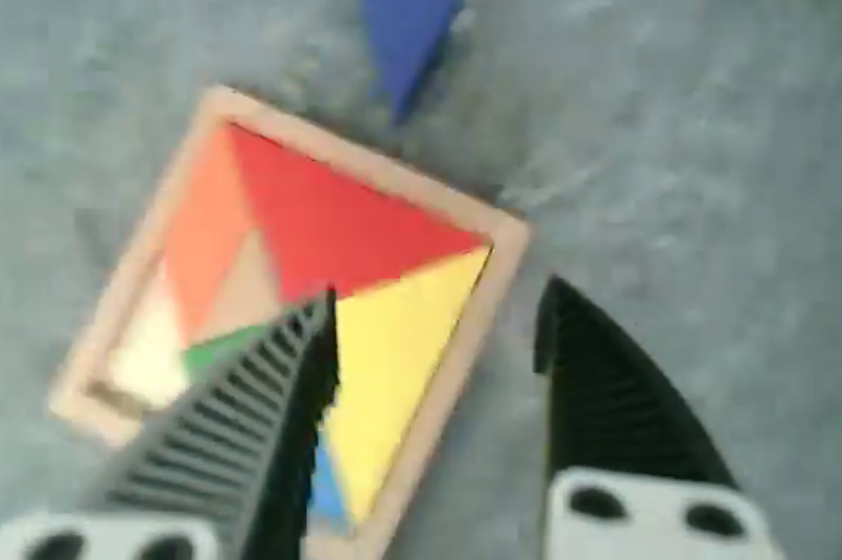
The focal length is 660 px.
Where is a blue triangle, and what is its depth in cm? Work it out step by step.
Position in the image: (401, 10)
Edge pixels: (366, 33), (466, 8)
Span in pixels = sqrt((466 - 366)^2 + (33 - 8)^2) = 103 px
True span: about 3.6 cm
Depth = focal length * true span / span in pixels = 660 * 3.6 / 103 = 23.1 cm
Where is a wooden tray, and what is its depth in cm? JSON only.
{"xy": [506, 236], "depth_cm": 21.5}
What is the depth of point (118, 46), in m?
0.247
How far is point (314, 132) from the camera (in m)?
0.225
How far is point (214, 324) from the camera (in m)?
0.230
